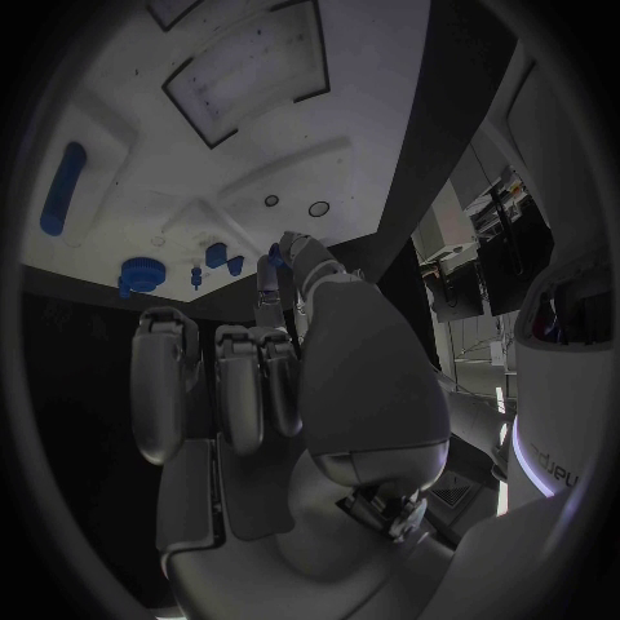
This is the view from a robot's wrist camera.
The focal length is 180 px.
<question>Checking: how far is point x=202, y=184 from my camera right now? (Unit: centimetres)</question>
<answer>10.6 cm</answer>
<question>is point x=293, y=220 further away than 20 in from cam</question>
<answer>no</answer>
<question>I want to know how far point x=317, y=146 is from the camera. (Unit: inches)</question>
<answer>4.1 in</answer>
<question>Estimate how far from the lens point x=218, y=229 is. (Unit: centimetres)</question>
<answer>15.1 cm</answer>
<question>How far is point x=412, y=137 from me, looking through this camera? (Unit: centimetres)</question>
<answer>9.9 cm</answer>
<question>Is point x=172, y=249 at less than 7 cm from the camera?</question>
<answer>no</answer>
